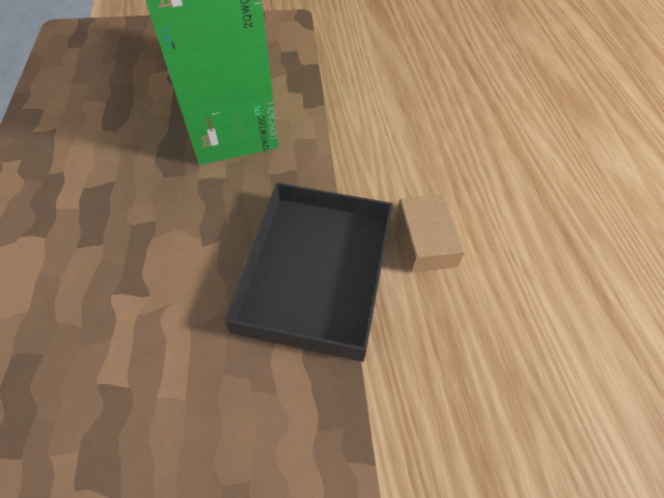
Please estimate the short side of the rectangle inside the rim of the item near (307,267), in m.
0.084
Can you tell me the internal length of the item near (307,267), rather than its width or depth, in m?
0.110
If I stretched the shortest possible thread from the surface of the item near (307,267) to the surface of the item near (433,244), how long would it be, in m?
0.005
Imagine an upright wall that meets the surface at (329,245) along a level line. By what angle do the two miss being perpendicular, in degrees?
0
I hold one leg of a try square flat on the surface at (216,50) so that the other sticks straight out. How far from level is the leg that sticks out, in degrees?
0
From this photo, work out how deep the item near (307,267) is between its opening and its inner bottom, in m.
0.018
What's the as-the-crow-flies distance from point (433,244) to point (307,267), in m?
0.088
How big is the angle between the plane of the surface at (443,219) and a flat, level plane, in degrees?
0
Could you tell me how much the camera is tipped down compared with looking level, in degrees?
57
